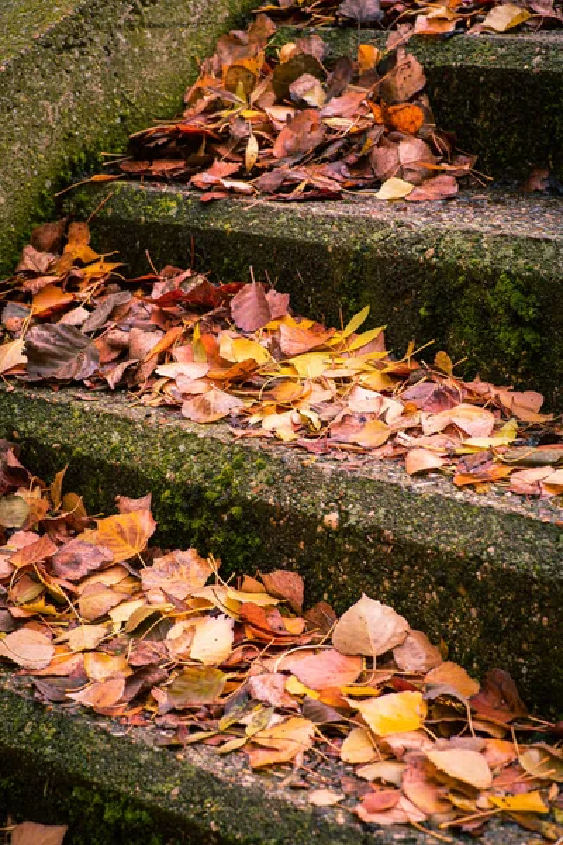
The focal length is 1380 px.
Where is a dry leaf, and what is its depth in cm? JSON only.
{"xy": [393, 713], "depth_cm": 120.2}
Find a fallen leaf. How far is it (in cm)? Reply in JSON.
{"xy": [369, 628], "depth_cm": 126.5}
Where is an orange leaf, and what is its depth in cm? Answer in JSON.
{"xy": [125, 534], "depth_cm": 141.2}
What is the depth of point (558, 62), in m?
1.592
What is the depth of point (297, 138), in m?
1.696
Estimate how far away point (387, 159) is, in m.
1.651
